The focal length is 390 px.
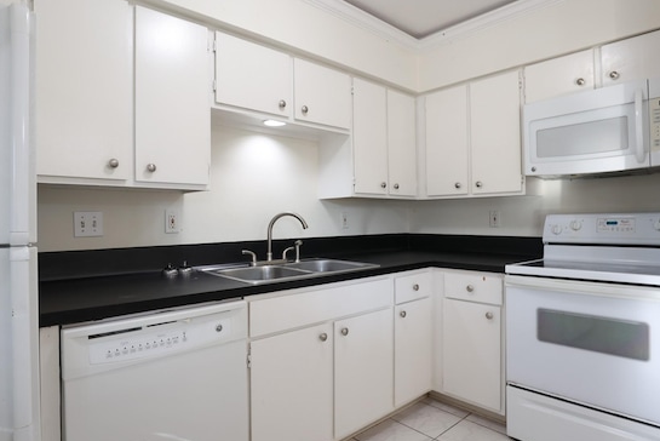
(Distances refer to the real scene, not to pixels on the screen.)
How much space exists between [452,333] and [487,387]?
326 millimetres

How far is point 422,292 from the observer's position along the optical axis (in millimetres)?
2331

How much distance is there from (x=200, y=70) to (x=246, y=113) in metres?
0.28

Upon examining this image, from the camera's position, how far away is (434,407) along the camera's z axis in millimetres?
2406

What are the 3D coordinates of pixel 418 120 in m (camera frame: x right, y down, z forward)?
(0.65, -0.74, 2.89)

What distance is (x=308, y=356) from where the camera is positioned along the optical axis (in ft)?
5.71

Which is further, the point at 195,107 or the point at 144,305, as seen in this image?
the point at 195,107

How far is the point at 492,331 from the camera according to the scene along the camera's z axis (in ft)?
7.07

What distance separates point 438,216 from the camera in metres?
3.14

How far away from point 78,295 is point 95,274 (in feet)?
1.26

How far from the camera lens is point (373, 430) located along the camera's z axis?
2.15 metres

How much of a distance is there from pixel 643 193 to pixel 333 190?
1.76 m

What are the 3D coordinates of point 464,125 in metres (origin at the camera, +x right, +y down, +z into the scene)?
(0.90, -0.64, 2.65)

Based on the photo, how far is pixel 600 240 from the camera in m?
2.09

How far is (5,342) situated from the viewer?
906mm

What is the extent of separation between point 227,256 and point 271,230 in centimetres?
31

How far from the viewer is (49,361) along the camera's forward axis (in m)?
1.10

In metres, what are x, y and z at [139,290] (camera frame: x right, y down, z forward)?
(-0.71, 0.26, 1.43)

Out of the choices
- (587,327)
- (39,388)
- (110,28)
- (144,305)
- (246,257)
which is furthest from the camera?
(246,257)

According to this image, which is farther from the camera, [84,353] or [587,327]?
[587,327]

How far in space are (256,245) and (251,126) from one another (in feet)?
2.26

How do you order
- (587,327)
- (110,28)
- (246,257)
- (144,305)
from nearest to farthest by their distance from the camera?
(144,305), (110,28), (587,327), (246,257)

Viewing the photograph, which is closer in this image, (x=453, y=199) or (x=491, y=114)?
(x=491, y=114)
